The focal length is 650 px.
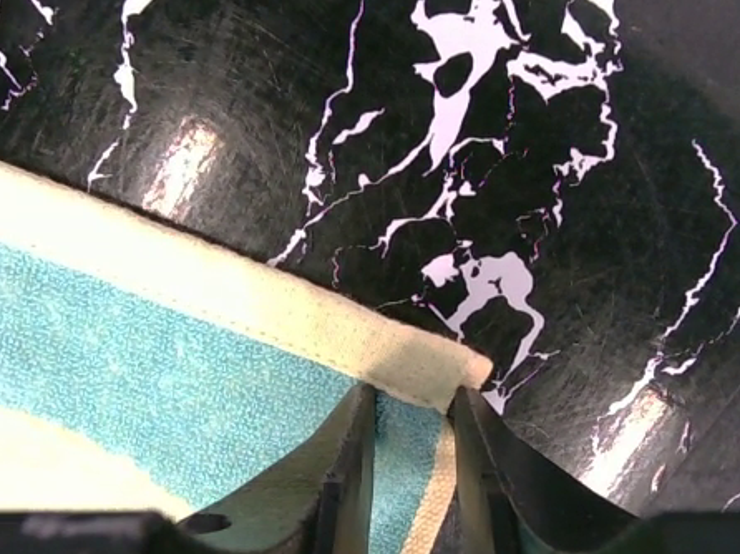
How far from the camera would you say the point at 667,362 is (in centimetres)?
14.6

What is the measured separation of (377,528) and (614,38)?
123mm

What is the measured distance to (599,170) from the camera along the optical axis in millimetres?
139

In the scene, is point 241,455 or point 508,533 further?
point 241,455

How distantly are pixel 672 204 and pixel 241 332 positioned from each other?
0.330 feet

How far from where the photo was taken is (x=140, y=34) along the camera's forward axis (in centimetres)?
14.1

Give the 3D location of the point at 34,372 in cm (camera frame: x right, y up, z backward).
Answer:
(-7.7, -2.2, -15.3)

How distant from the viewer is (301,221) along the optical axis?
0.146 meters

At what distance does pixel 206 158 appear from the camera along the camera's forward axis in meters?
0.144

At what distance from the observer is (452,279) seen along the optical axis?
14.6cm

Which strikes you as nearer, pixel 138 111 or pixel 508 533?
pixel 508 533

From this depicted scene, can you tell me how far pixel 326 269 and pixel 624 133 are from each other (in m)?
0.071

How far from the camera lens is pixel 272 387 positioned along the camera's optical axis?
0.151 meters

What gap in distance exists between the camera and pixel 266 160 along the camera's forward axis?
144 mm

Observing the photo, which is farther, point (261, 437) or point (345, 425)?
point (261, 437)

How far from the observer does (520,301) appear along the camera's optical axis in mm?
145

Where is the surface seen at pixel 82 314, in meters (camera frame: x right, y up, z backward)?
(-0.064, -0.009, -0.151)

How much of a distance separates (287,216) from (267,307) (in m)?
0.021

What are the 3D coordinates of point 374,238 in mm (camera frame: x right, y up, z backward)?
(1, 8, -145)

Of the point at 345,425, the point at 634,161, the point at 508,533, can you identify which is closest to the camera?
the point at 508,533

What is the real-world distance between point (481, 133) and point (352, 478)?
78mm

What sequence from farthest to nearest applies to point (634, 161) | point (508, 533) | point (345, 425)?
point (634, 161), point (345, 425), point (508, 533)

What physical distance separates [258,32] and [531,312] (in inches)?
3.30
